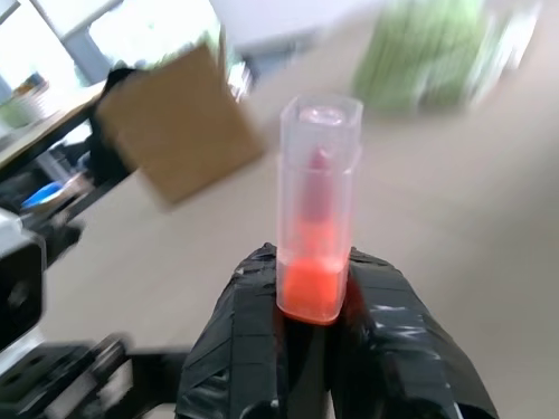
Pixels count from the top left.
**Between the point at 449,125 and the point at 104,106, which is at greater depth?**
The point at 104,106

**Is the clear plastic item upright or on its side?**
upright

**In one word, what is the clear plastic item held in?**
gripper

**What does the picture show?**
A black gripper holds a clear plastic item with orange-red inside, above a pale surface with a brown piece and a blurry green item in the background.

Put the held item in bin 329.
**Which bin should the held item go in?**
bin 329

